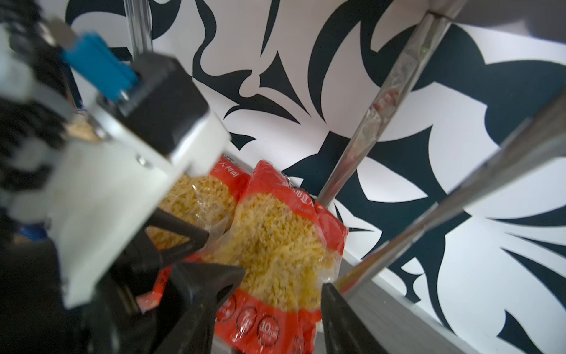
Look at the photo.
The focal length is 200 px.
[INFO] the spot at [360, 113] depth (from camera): 12.0 in
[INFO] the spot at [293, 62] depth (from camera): 12.8 in
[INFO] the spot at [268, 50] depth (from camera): 13.4 in
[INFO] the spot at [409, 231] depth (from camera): 5.3 in
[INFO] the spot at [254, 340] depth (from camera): 6.5 in
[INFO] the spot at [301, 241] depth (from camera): 7.7 in
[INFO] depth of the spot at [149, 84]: 3.0 in
